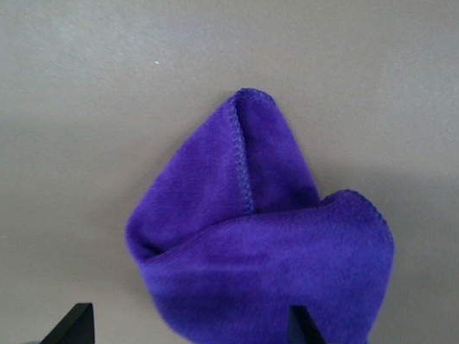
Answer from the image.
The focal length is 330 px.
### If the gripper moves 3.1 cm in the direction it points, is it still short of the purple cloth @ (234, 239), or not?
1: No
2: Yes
1

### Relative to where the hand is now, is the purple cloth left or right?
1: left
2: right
2

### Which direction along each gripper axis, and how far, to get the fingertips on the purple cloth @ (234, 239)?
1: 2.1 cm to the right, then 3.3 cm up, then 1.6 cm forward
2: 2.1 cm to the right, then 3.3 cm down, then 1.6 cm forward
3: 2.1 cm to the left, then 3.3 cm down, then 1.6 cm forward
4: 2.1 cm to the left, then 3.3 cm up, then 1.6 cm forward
1

